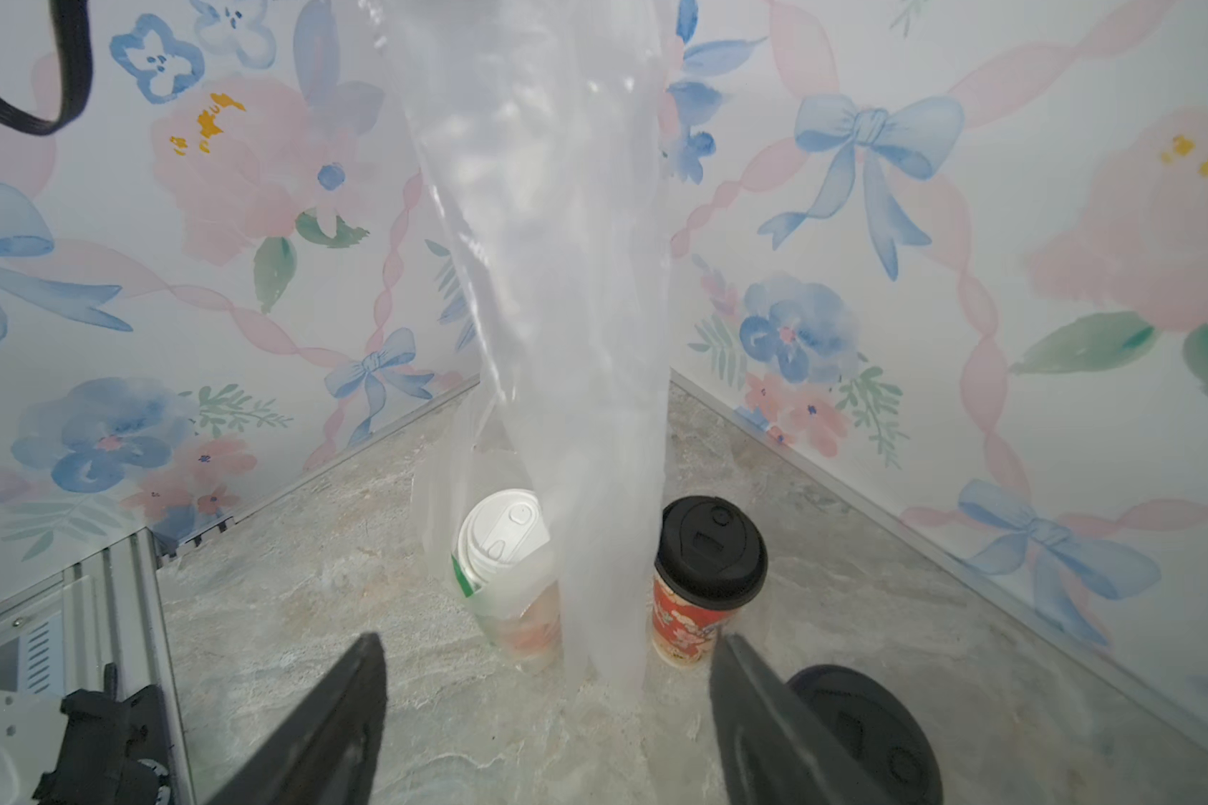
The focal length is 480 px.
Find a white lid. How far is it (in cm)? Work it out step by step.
Location: (505, 533)
Opposite edges: (479, 503), (518, 562)
Size in the image = √((518 − 479)² + (562 − 503)²) = 71 px
Real size ≈ 5.8 cm
Distance from the camera = focal length × real size ÷ size in the image = 480 × 5.8 ÷ 71 = 39.2 cm
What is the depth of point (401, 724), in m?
0.460
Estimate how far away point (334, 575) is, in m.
0.568
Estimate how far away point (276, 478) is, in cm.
70.8
